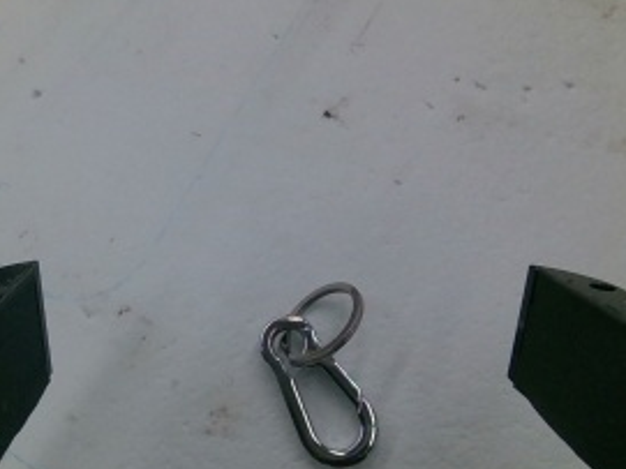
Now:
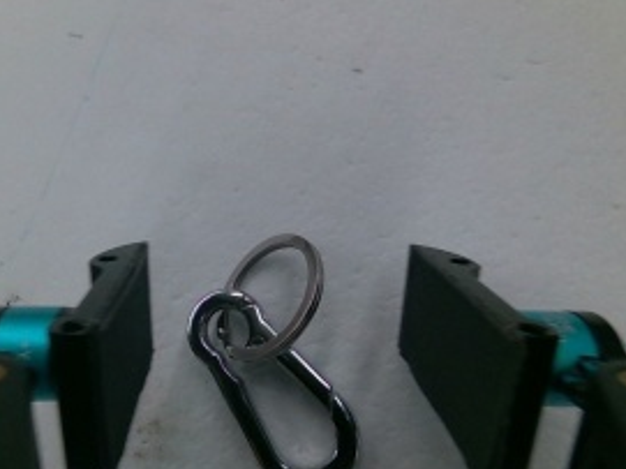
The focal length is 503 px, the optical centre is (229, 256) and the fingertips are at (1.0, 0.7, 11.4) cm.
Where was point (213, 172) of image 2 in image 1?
[288, 237]
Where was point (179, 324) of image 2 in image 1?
[250, 340]
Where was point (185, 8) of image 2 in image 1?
[278, 126]
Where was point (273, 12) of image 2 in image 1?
[341, 137]
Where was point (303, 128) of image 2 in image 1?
[356, 215]
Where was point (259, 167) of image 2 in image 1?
[322, 238]
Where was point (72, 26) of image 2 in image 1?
[195, 128]
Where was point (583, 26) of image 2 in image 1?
[556, 172]
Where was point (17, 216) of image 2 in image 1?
[136, 252]
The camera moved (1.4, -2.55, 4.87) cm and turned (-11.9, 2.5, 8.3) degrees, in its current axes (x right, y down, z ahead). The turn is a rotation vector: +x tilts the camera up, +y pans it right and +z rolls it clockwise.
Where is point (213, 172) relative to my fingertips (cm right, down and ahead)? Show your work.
Same point in image 1: (288, 237)
Lens distortion: small
With the camera's turn undone = (288, 237) rotated by (11.9, -2.5, -8.3) degrees = (256, 124)
Shift in y = 124 − 172 = -48 px
Pixels from centre = 124 − 256 = -132 px
Depth = (focal length × move down − pixels from centre × move ahead) ÷ shift = (503 × (-2.55) − (-132) × 4.87) ÷ (-48) = (-1282.65 − (-642.84)) ÷ (-48) = -639.81 ÷ (-48) = 13.3 cm
Right of the camera = (x − centre x) × depth ÷ focal length = (213 − 229) × 13.3 ÷ 503 = -0.4 cm
Down from the camera = (y − centre y) × depth ÷ focal length = (172 − 256) × 13.3 ÷ 503 = -2.2 cm
From the fingertips = (right, down, depth) − fingertips = (-0.4, -2.2, 13.3) − (1.0, 0.7, 11.4) = (-1.4, -2.9, 1.9) cm
Between the fingers? no
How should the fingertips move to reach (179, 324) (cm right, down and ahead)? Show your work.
Same point in image 1: (250, 340)
Lens distortion: small
With the camera's turn undone = (250, 340) rotated by (11.9, -2.5, -8.3) degrees = (232, 233)
Shift in y = 233 − 324 = -91 px
Pixels from centre = 233 − 256 = -23 px
Depth = (focal length × move down − pixels from centre × move ahead) ÷ shift = (503 × (-2.55) − (-23) × 4.87) ÷ (-91) = (-1282.65 − (-112.01)) ÷ (-91) = -1170.64 ÷ (-91) = 12.9 cm
Right of the camera = (x − centre x) × depth ÷ focal length = (179 − 229) × 12.9 ÷ 503 = -1.3 cm
Down from the camera = (y − centre y) × depth ÷ focal length = (324 − 256) × 12.9 ÷ 503 = 1.7 cm
From the fingertips = (right, down, depth) − fingertips = (-1.3, 1.7, 12.9) − (1.0, 0.7, 11.4) = (-2.3, 1.0, 1.5) cm
Between the fingers? maybe
